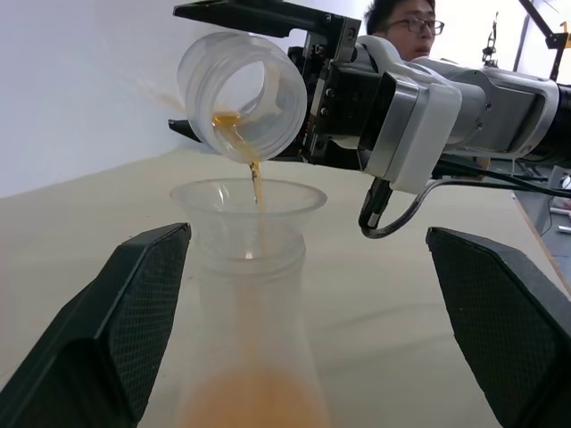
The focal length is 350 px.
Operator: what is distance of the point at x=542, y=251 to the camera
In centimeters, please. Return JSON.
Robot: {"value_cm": 43.6}
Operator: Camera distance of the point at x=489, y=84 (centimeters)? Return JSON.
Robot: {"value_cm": 20.6}
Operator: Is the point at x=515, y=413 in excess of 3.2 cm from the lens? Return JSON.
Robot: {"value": true}
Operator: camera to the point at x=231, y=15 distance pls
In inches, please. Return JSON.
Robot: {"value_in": 6.3}
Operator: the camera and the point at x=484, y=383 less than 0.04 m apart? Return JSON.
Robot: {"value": false}
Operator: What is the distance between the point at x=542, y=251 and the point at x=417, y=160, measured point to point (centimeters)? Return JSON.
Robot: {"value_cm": 39.1}
